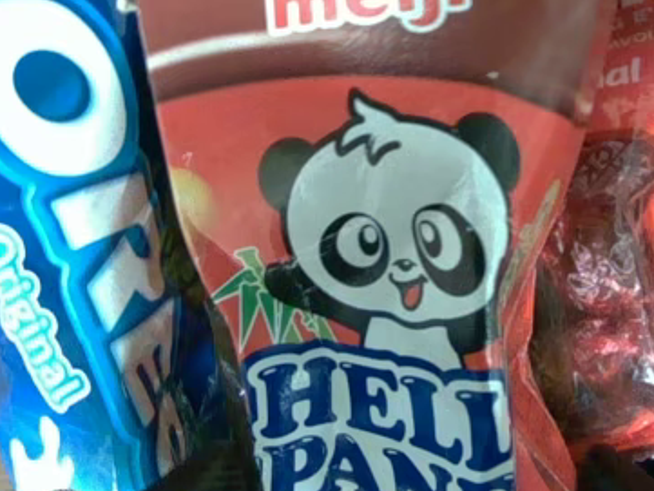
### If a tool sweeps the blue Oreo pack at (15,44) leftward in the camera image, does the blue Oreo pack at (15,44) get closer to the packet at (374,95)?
No

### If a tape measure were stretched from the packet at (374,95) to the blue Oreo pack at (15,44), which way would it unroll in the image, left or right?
Left

